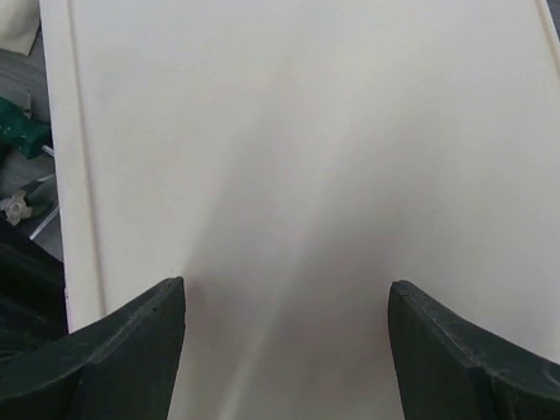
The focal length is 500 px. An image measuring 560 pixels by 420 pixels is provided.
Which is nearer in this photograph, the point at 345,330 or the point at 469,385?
the point at 469,385

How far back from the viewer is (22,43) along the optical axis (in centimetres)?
44.1

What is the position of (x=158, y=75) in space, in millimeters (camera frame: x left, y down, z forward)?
(42, -47, 176)

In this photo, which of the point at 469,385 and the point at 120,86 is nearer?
the point at 469,385

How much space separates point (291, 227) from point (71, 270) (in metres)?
0.072

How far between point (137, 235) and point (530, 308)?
0.124 meters

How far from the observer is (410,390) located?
0.120 m

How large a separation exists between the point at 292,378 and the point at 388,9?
12.8 centimetres

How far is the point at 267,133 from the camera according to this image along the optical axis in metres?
0.167

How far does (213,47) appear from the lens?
0.177m

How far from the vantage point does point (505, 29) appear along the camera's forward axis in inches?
6.65

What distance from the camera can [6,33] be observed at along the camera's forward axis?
426 millimetres

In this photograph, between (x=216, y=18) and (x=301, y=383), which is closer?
(x=301, y=383)

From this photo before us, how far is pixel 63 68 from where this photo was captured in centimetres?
17.8

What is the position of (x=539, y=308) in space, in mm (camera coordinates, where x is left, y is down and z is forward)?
(-77, 29, 144)

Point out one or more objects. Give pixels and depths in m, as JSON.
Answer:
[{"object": "green-handled screwdriver", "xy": [1, 123], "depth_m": 0.395}]

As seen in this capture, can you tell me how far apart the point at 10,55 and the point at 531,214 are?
45.9cm

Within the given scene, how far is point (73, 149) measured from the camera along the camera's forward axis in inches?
6.69
